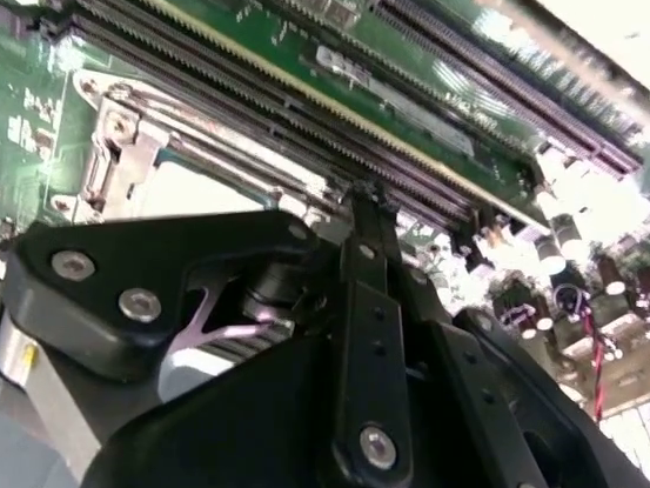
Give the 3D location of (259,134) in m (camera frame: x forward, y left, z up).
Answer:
(0.144, 0.020, 0.034)

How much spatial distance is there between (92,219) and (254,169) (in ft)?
0.222

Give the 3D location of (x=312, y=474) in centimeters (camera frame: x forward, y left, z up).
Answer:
(6.2, 0.2, -3.1)

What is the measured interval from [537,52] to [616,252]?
0.085 metres

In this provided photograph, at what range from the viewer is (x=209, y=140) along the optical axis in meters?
0.146

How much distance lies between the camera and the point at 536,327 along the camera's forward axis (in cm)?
18.0

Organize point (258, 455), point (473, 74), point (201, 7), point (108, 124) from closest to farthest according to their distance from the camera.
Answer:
1. point (258, 455)
2. point (201, 7)
3. point (473, 74)
4. point (108, 124)

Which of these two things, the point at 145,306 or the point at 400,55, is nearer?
the point at 145,306

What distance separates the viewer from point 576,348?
0.593 feet

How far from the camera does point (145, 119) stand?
141mm

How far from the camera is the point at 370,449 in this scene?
0.201 feet

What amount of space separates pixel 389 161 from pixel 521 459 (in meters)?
0.095

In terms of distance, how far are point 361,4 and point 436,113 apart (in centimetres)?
3.5

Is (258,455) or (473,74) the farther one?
(473,74)

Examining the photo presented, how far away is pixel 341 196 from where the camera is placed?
0.513 feet

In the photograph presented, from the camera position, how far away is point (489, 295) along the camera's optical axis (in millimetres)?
186

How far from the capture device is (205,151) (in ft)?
0.483

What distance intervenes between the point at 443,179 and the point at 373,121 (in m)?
0.053

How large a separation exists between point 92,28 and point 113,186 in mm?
52

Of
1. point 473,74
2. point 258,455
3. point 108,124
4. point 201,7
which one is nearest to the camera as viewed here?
point 258,455

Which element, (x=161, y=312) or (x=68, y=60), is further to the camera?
(x=68, y=60)

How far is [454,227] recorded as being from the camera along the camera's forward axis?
0.520 feet

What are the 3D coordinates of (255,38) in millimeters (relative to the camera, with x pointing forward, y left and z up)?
(100, 15, 44)
